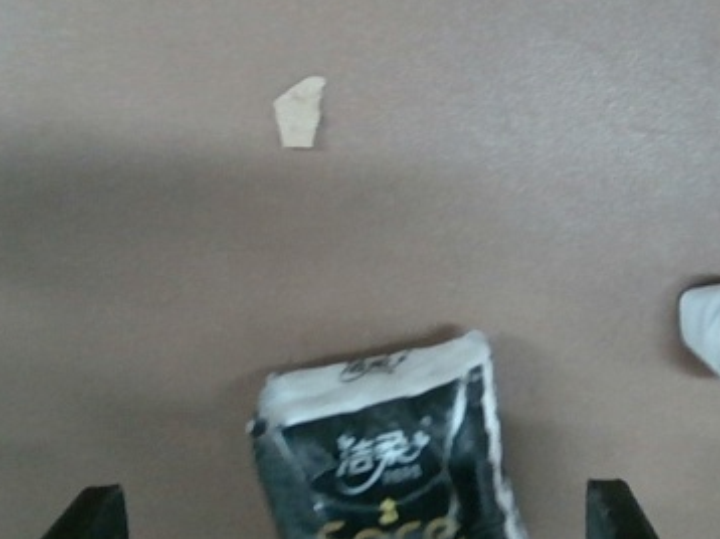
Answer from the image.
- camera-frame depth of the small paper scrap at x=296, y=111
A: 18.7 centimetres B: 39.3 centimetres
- A
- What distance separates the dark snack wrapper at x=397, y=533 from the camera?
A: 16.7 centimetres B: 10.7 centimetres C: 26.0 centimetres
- A
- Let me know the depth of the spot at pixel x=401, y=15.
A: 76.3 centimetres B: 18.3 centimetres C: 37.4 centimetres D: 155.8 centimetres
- B
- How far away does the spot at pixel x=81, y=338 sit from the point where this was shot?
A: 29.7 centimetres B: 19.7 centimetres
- B
